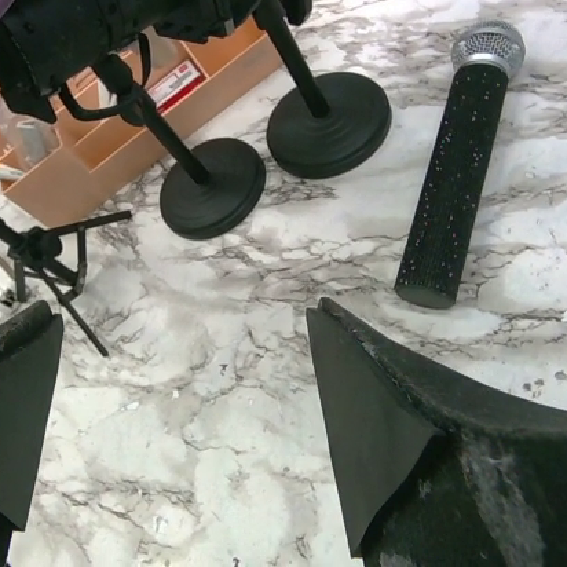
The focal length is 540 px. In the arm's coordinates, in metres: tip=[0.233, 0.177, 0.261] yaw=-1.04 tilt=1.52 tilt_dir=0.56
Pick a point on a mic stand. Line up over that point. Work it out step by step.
Mic stand: pixel (36, 249)
Spot straight below the gripper: (397, 489)
Error right in the picture ≈ -0.252 m
Error up in the picture ≈ 0.213 m
Picture right, in the arm's axes = (cos(yaw), sin(yaw)) = (cos(-1.04), sin(-1.04)) = (0.506, -0.862)
Picture up, in the arm's axes = (-sin(yaw), cos(yaw)) = (0.862, 0.506)
Move = error right × picture right + error up × picture up = -0.252 × (0.506, -0.862) + 0.213 × (0.862, 0.506) = (0.056, 0.325) m
Goal = tip + move = (0.233, 0.177) + (0.056, 0.325) = (0.289, 0.502) m
Distance to move = √(0.056² + 0.325²) = 0.330 m
Lined up before moving (within 0.02 m)? 0.330 ≥ 0.02, so no
